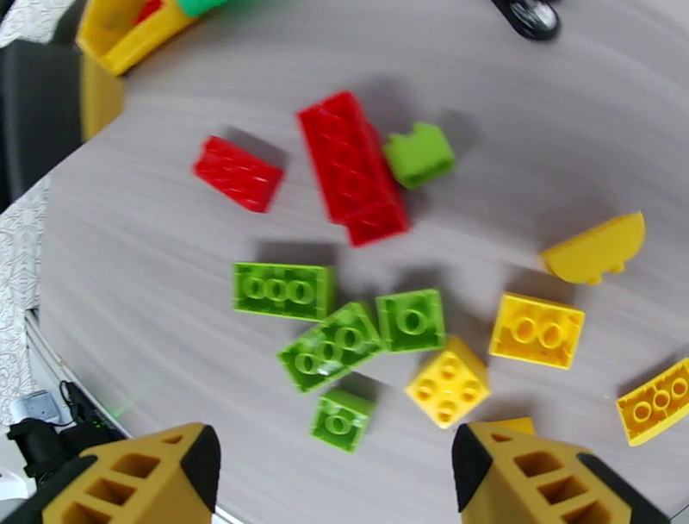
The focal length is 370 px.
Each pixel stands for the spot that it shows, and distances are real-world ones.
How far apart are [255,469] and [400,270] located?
0.667 feet

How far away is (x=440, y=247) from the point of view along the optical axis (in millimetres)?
203

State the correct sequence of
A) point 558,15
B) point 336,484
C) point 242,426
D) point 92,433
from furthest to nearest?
1. point 92,433
2. point 242,426
3. point 336,484
4. point 558,15

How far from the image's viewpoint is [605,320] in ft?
0.55

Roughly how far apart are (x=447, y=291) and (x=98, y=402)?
1.388ft

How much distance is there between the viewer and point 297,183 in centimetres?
23.3

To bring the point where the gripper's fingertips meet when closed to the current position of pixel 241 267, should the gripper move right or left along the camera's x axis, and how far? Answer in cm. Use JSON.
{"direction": "left", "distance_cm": 6.7}

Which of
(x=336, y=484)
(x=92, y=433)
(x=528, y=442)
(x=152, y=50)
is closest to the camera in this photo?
(x=528, y=442)

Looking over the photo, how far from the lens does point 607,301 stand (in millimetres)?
168

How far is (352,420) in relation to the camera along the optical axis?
209 mm

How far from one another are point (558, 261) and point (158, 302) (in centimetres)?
30.0

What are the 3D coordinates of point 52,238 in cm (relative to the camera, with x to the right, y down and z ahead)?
(-40.5, -3.9, 37.4)

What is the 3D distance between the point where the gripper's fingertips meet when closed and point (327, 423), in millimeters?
133

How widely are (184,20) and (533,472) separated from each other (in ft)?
1.19

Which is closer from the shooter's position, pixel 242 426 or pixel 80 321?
pixel 242 426

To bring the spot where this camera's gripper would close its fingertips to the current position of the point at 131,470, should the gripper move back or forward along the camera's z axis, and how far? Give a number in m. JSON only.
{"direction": "back", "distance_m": 0.024}

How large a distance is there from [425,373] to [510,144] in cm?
13.6

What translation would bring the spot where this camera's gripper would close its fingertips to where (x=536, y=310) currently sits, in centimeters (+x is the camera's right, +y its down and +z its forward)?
(9.8, -2.6, 7.8)

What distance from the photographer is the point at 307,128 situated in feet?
0.58

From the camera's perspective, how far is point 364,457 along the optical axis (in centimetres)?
22.6

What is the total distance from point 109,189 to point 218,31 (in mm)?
192

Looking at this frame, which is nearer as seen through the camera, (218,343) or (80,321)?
(218,343)

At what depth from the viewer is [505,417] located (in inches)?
7.58

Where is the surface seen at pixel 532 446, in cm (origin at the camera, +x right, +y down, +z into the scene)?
(4.5, 4.3, 7.0)

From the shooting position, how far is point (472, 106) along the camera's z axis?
0.19 metres

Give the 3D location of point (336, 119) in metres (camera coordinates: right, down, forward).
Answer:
(-0.003, -0.074, 0.173)

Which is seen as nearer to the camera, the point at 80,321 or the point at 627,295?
the point at 627,295
